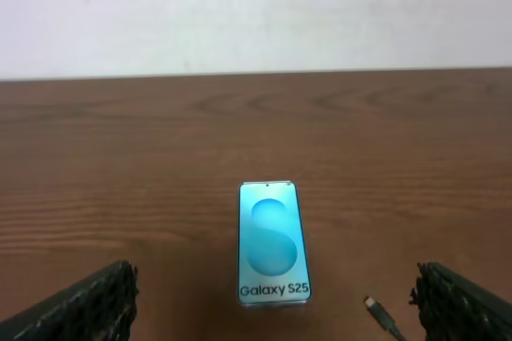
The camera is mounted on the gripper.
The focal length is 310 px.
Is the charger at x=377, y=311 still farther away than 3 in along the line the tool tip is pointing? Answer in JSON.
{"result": true}
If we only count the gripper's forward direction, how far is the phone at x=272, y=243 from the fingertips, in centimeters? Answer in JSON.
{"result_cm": 18.2}
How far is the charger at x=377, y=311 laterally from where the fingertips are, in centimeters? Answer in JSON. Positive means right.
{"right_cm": 9.5}
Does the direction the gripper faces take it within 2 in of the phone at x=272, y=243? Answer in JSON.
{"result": false}
